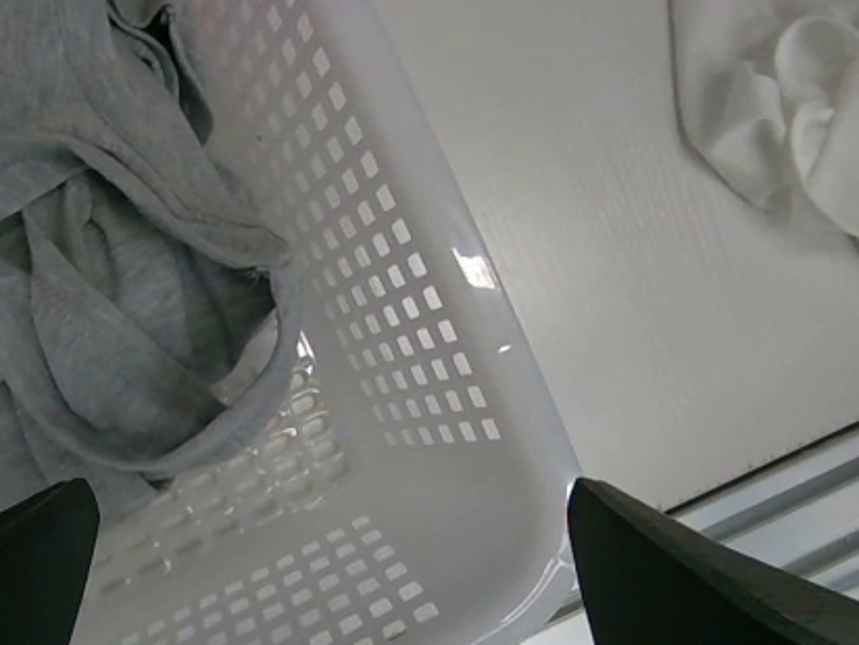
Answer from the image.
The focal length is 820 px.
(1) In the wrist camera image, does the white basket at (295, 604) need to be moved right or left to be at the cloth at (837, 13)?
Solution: Right.
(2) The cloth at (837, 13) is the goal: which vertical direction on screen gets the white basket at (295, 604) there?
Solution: Up.
